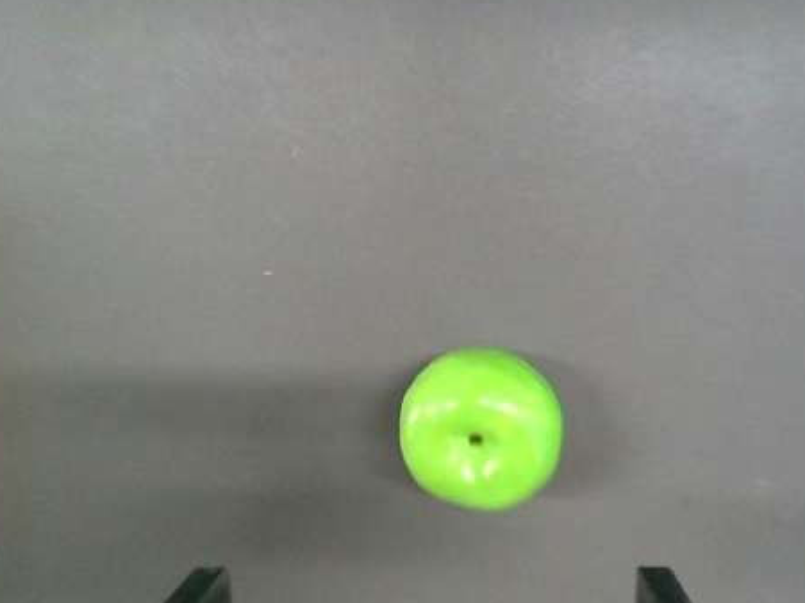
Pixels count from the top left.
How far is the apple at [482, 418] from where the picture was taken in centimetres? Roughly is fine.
Roughly 31 cm
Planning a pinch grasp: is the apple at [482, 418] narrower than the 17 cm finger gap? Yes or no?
Yes
